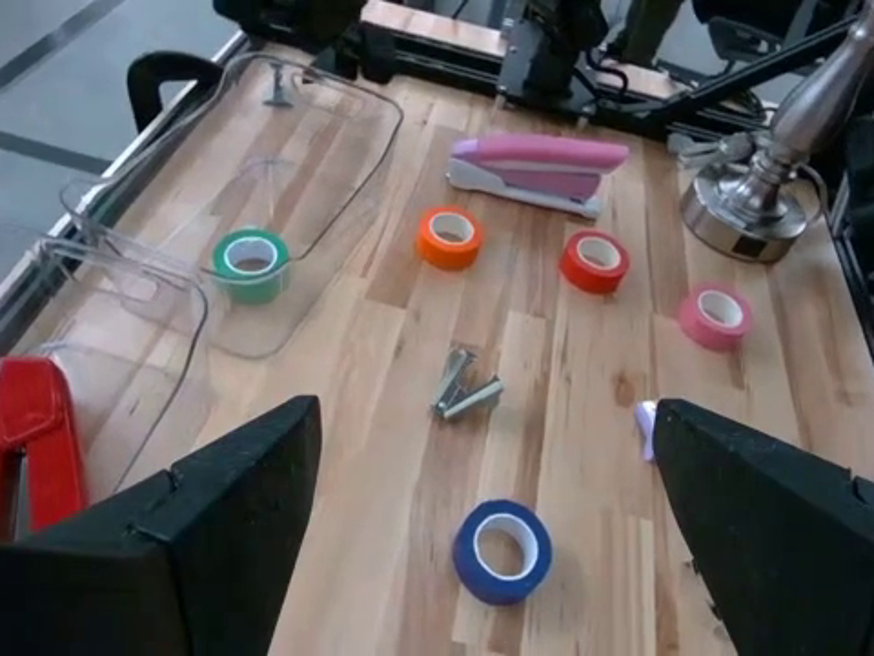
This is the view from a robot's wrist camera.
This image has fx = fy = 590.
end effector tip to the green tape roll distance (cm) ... 42.9
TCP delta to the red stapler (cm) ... left: 24.7, down: 14.1 and forward: 18.7
